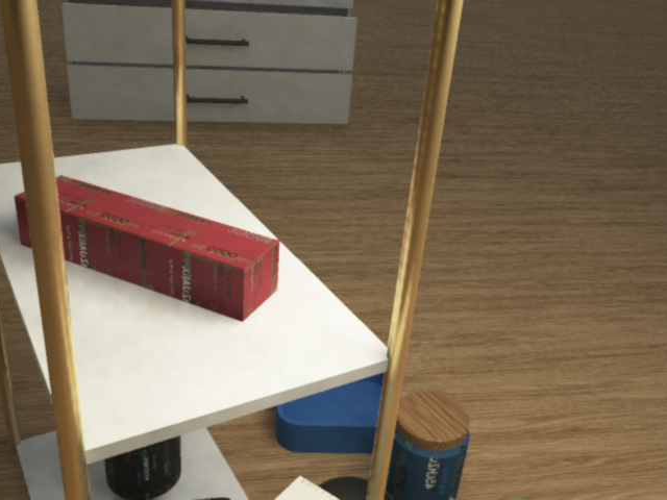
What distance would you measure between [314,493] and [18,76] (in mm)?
277

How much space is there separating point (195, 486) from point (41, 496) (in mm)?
151

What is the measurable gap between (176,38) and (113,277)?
0.905ft

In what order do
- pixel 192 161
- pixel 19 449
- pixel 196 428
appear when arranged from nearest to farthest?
pixel 196 428
pixel 192 161
pixel 19 449

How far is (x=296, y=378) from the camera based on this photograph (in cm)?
42.4

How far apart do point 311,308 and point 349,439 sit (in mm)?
375

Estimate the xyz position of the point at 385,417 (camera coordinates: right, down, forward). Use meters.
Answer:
(0.033, 0.106, 0.466)

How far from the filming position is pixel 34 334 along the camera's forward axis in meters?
0.441

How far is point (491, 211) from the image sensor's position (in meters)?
1.440

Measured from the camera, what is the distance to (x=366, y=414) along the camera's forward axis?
2.913ft

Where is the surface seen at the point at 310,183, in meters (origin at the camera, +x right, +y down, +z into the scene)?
(-0.048, -0.134, 1.489)

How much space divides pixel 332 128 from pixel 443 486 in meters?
1.194

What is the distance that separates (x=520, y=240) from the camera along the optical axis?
4.404ft

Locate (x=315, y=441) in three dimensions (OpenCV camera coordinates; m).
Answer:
(-0.020, 0.213, 0.820)

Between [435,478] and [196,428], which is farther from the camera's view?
[435,478]

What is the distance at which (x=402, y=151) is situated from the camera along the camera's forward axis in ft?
5.561

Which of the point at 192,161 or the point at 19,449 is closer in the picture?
the point at 192,161

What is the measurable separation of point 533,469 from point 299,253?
545mm

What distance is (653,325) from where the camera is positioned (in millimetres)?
1122

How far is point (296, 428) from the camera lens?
2.658ft

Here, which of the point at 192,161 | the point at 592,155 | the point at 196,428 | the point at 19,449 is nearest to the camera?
the point at 196,428

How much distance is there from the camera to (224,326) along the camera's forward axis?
0.464 meters
